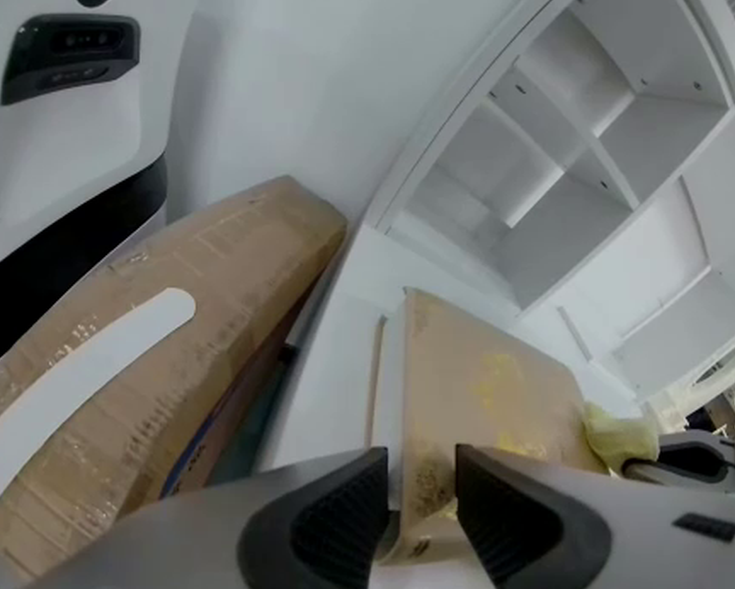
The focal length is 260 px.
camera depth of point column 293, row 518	0.05 metres
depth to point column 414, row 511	0.09 metres
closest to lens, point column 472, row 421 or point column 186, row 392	point column 472, row 421
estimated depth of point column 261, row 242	0.34 metres
